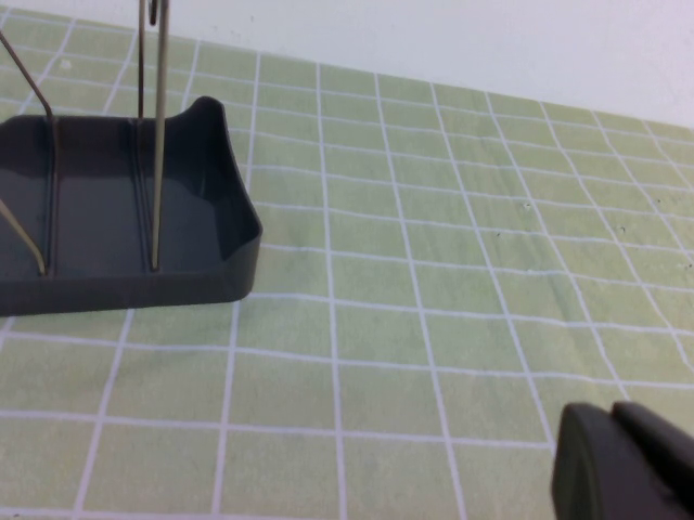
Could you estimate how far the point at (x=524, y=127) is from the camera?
53.9 cm
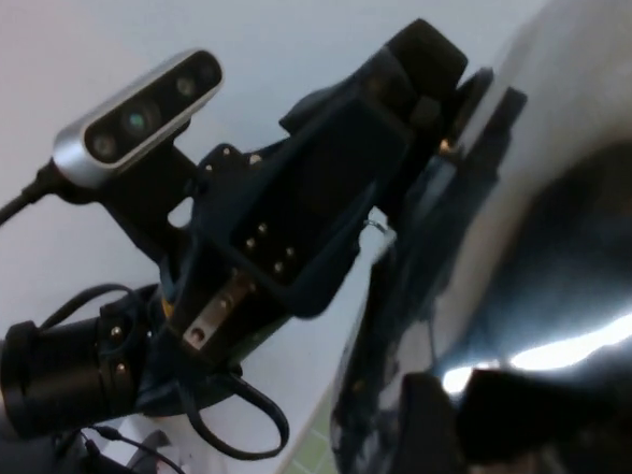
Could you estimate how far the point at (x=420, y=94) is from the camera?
22.5 cm
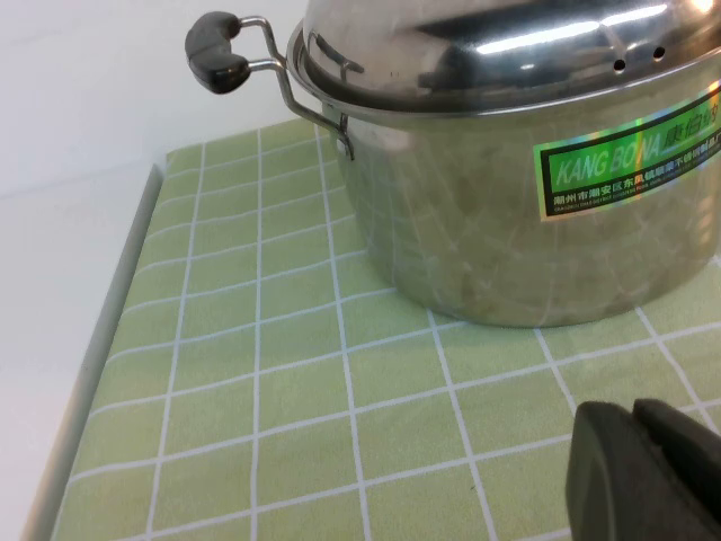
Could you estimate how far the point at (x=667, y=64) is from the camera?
25.1 cm
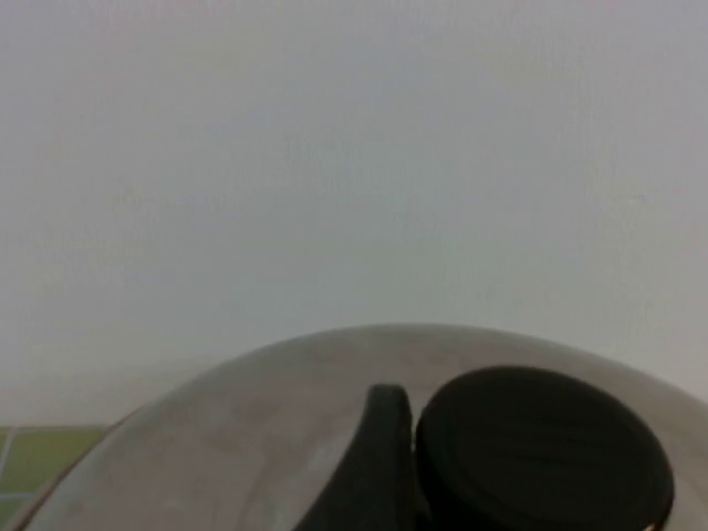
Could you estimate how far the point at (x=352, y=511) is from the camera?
7.4 cm
